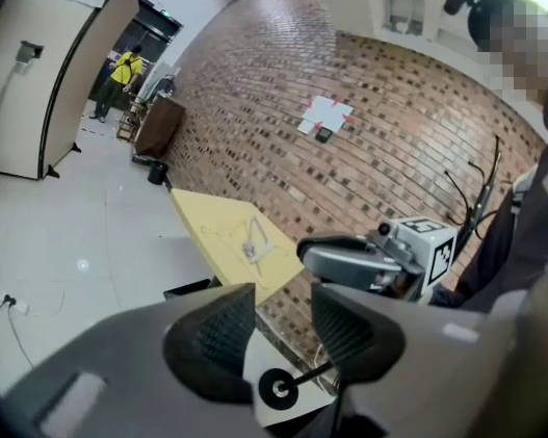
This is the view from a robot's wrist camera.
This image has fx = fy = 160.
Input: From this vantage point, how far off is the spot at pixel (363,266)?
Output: 136 mm
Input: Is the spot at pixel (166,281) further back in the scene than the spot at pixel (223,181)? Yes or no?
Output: no
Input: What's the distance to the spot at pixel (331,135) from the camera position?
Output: 857 mm
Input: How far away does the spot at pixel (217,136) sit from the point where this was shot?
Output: 1425 mm
